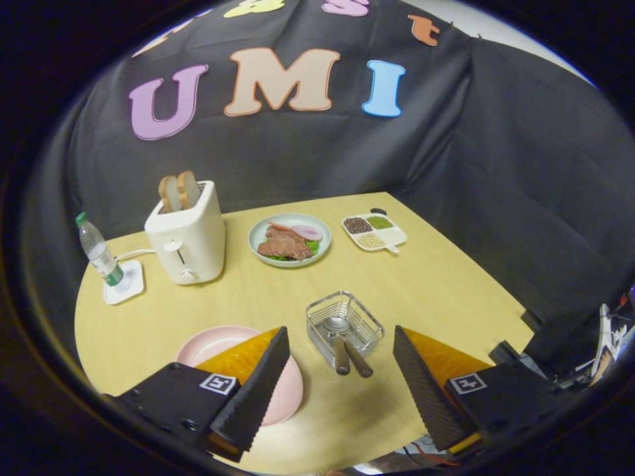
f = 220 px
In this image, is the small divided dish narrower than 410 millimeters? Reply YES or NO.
YES.

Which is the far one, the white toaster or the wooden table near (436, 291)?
The wooden table.

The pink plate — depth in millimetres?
About 266 millimeters.

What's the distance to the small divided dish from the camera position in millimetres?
About 579 millimeters.

